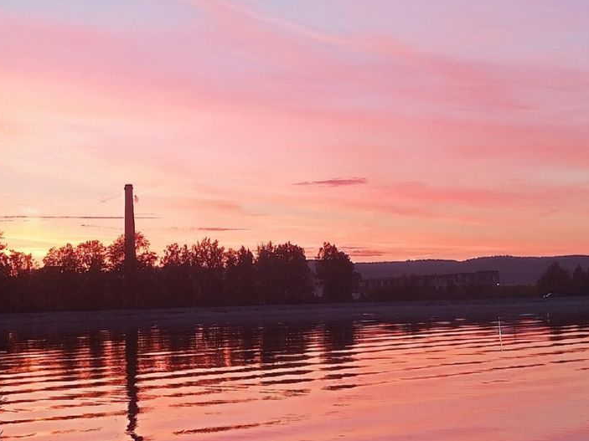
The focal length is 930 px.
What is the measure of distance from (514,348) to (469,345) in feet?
11.9

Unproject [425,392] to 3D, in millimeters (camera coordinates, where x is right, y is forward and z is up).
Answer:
(3920, 27842, -5156)

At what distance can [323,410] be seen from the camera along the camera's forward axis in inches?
957

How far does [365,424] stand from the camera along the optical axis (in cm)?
2183

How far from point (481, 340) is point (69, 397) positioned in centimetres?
2975

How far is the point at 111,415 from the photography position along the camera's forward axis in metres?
24.2

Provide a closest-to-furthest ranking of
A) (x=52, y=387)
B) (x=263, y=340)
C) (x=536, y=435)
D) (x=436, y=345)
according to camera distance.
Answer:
(x=536, y=435), (x=52, y=387), (x=436, y=345), (x=263, y=340)

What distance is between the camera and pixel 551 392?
26.7 m

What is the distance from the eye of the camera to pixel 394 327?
73.2 meters

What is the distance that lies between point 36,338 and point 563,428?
6069 centimetres

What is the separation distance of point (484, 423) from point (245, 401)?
25.3 feet

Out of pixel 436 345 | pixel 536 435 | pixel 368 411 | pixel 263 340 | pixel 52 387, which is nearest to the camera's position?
pixel 536 435

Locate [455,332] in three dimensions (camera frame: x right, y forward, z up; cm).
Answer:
(1073, 6203, -750)

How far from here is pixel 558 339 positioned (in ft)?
168

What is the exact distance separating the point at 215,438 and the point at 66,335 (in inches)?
2355

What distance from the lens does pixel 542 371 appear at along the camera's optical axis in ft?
108

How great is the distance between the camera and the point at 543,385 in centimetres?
2864

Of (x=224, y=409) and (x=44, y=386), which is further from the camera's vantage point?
(x=44, y=386)

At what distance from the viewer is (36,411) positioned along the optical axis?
83.1ft

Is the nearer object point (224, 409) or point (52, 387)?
point (224, 409)

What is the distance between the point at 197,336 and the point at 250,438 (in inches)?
1906

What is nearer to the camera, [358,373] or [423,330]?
[358,373]

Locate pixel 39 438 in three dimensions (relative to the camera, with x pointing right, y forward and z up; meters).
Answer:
(-5.78, 20.78, -4.94)
